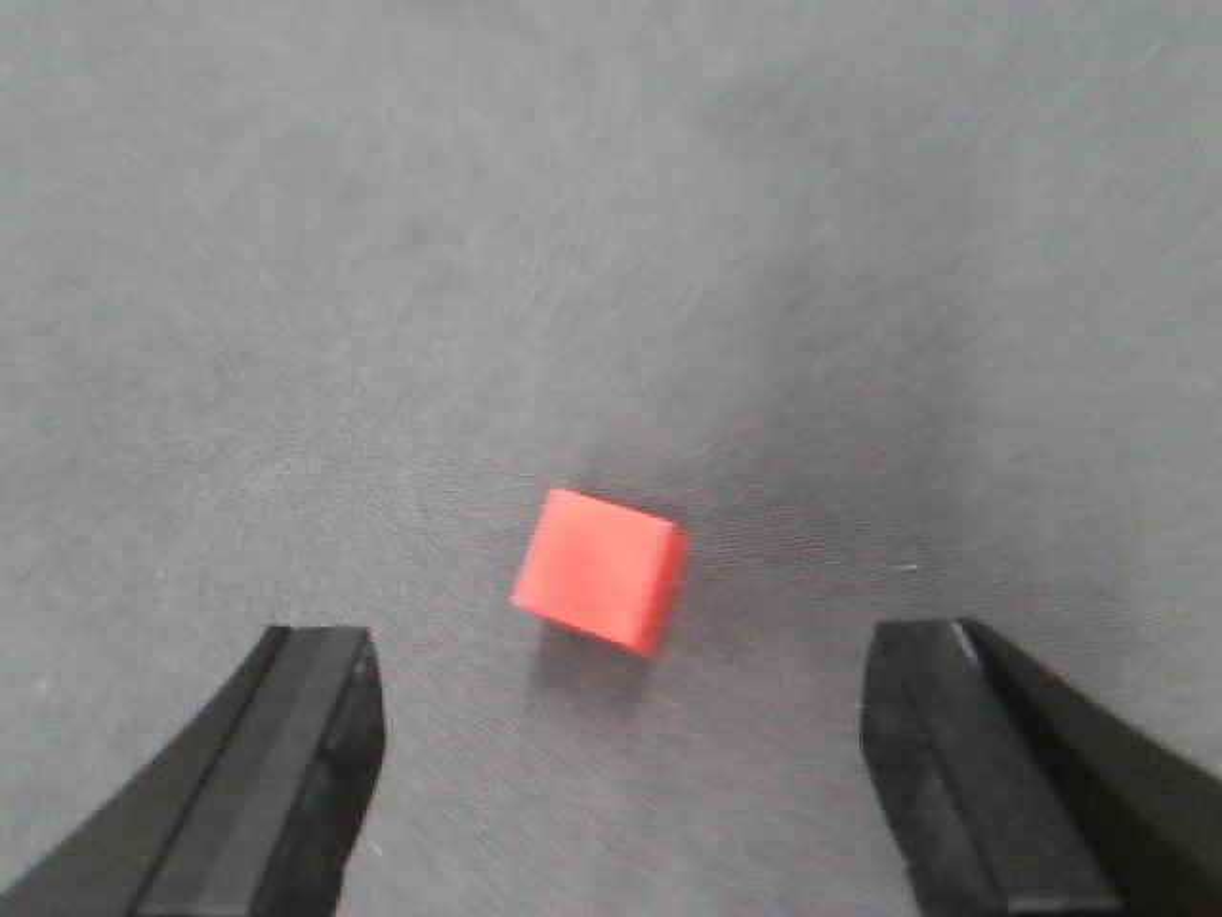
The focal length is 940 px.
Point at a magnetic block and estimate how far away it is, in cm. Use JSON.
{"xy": [604, 562], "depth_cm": 24.5}
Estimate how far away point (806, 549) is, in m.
0.272
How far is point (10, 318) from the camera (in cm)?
33.4
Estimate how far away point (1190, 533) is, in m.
0.259
